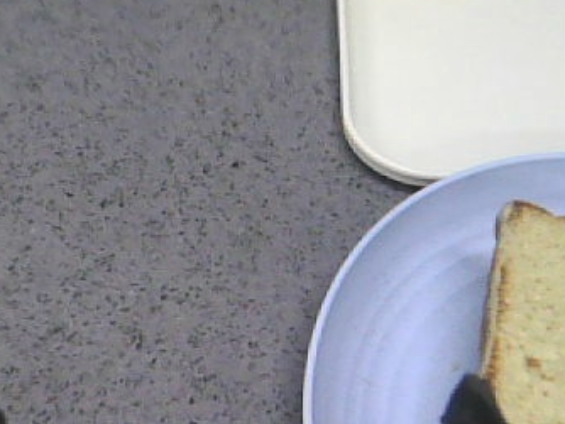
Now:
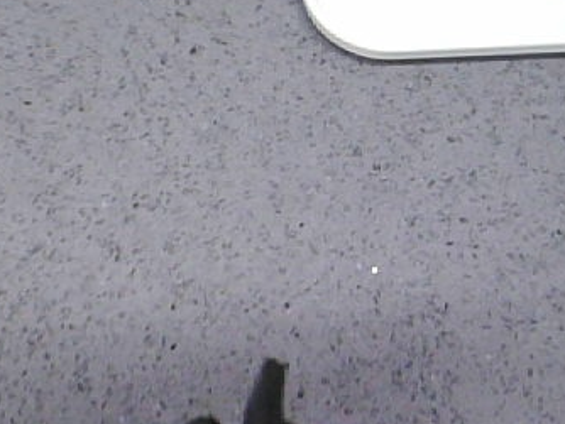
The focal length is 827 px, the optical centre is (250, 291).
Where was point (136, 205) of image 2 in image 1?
[164, 297]
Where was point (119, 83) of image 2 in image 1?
[160, 186]
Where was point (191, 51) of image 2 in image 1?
[233, 165]
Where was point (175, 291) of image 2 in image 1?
[194, 382]
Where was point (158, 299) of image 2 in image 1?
[176, 389]
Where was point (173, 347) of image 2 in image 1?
out of view
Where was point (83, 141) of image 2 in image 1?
[119, 233]
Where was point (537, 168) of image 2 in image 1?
out of view
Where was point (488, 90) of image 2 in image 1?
hidden
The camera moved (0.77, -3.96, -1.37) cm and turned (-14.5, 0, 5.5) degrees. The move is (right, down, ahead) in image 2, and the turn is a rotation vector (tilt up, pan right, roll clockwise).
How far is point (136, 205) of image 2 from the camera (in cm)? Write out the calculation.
Match in image 1: (164, 297)
Lens distortion: small
With the camera's turn undone = (164, 297) rotated by (14.5, 0, -5.5) degrees = (152, 92)
Disparity in y = 92 - 205 = -113 px
Pixels from centre = 92 - 291 = -199 px
Depth = (focal length * move down - pixels from centre * move ahead) / disparity = (827 * (-3.96) - (-199) * (-1.37)) / (-113) = (-3274.92 - 272.63) / (-113) = -3547.55 / (-113) = 31.4 cm
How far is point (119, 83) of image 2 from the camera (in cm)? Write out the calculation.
Match in image 1: (160, 186)
Lens distortion: small
With the camera's turn undone = (160, 186) rotated by (14.5, 0, -5.5) degrees = (133, -28)
Disparity in y = -28 - 83 = -111 px
Pixels from centre = -28 - 291 = -319 px
Depth = (focal length * move down - pixels from centre * move ahead) / disparity = (827 * (-3.96) - (-319) * (-1.37)) / (-111) = (-3274.92 - 437.03) / (-111) = -3711.95 / (-111) = 33.4 cm
